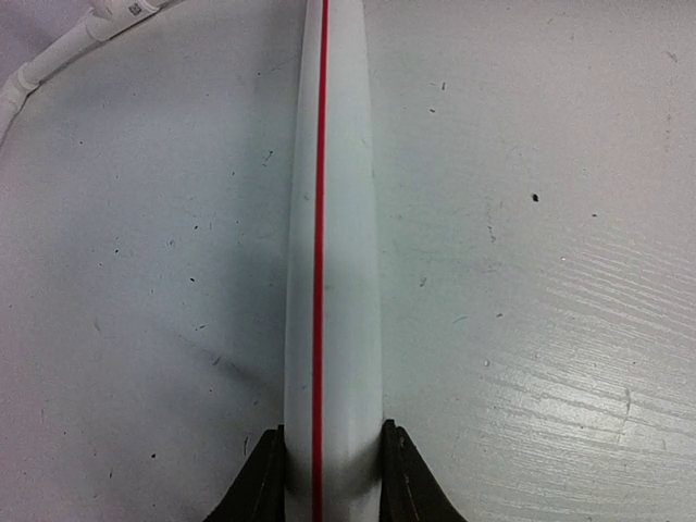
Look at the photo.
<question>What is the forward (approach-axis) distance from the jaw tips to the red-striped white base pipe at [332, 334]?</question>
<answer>1.6 centimeters more.</answer>
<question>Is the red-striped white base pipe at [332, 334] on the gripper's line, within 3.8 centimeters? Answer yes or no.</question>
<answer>Yes.</answer>
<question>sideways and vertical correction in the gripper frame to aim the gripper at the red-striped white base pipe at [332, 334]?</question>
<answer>It's 0.2 centimeters to the left and 2.6 centimeters up.</answer>
